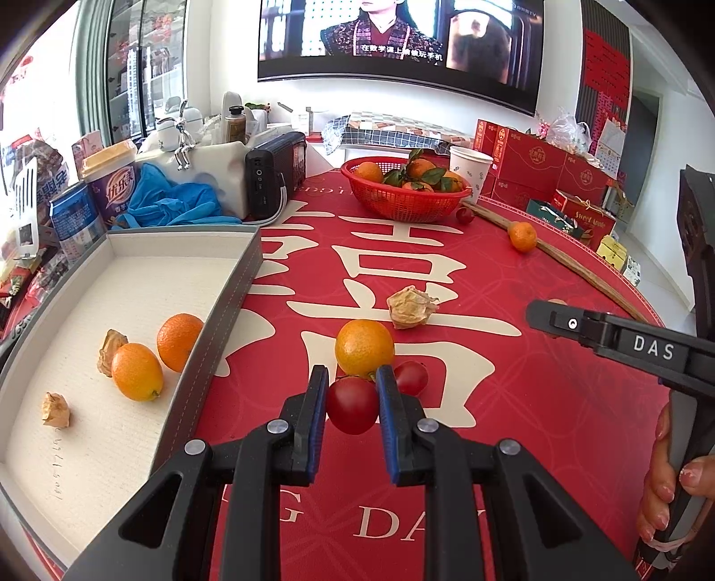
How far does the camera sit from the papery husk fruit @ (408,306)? 17.7cm.
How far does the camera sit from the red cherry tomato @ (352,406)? 10.6cm.
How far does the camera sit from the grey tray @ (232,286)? 17.4cm.
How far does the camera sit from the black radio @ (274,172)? 26.5cm.
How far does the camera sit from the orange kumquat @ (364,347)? 14.3cm.
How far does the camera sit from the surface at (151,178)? 24.1cm.
